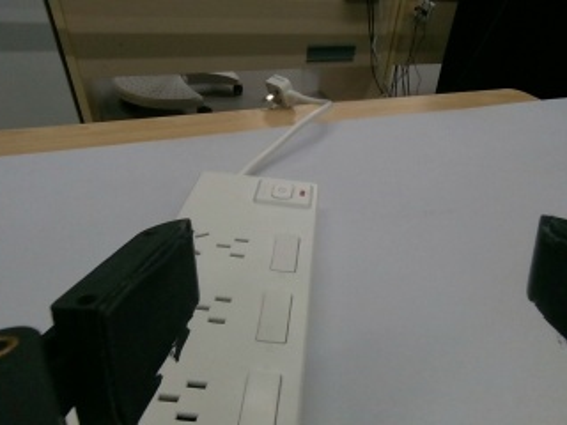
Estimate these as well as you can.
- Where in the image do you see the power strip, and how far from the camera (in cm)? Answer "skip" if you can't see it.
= (250, 300), 19.3 centimetres
